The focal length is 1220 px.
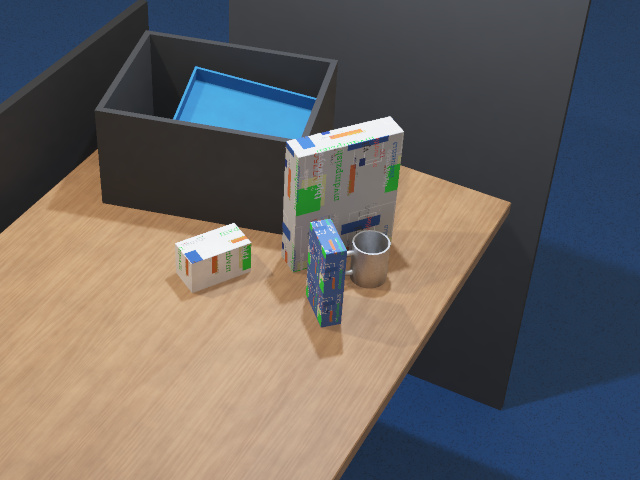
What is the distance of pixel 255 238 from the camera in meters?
2.34

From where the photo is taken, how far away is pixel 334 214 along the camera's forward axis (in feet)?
7.29

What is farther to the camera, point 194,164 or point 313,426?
point 194,164

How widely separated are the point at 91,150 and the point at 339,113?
24.54 inches

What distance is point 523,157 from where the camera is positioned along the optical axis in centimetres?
274.0

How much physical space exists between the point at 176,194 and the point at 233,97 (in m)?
0.26

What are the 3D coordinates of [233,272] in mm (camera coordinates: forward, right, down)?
(2240, -159, 60)

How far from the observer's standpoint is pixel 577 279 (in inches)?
144.01

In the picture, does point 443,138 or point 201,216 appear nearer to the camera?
point 201,216

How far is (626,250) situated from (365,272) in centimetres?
177.6

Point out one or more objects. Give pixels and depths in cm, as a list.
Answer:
- mug (369,259): 220.1 cm

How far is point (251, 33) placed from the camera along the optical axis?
290.0 centimetres

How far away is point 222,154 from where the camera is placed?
7.407 feet

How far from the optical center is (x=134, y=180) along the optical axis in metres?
2.34

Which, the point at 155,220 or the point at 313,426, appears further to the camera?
the point at 155,220

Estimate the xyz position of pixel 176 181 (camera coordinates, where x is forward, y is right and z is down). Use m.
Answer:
(2.322, -0.274, -0.112)

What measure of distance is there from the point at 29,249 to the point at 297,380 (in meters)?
0.59

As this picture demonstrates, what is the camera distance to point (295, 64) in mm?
2443
